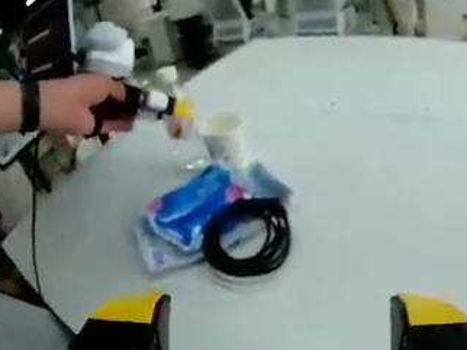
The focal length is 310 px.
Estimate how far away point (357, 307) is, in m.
0.273
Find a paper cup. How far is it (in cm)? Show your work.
Pixel: (221, 131)
Edge pixels: (218, 115), (229, 166)
Span in pixels = √((229 − 218)² + (166 − 115)²) = 52 px
True span ≈ 8.6 cm
Distance from the camera = focal length × true span / span in pixels = 310 × 8.6 / 52 = 51.3 cm
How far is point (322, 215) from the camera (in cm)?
38.7
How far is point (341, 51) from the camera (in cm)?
94.4
